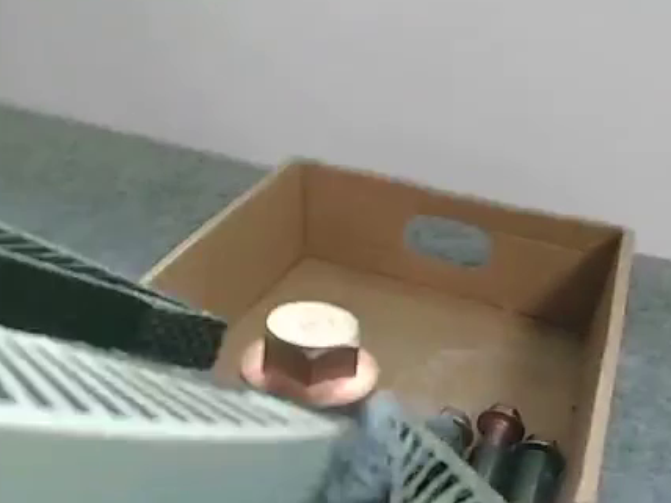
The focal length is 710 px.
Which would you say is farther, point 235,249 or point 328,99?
point 328,99

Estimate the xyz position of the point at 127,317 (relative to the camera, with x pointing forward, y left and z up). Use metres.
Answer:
(0.113, 0.032, -0.010)

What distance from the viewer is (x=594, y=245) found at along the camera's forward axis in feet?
1.175

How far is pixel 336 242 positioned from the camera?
0.427 meters

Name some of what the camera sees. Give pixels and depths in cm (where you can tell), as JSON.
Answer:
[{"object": "cardboard box", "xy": [601, 325]}, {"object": "sleeved bolt", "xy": [312, 354], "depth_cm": 10.9}]

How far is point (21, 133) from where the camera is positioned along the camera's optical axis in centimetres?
59.6

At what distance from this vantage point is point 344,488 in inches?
4.34

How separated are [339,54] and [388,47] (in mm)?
37

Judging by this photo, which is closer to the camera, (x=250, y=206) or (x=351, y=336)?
(x=351, y=336)

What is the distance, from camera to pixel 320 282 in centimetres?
41.8

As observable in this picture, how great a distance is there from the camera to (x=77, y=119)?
627 mm

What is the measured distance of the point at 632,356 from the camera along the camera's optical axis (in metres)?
0.368

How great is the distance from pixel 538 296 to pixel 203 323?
11.71 inches

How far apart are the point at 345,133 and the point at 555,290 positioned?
207mm

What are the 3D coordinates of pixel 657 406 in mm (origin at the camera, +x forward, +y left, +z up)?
(335, -155, -75)

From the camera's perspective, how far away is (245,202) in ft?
1.192

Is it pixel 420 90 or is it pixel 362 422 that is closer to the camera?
pixel 362 422

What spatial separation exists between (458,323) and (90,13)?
387 millimetres
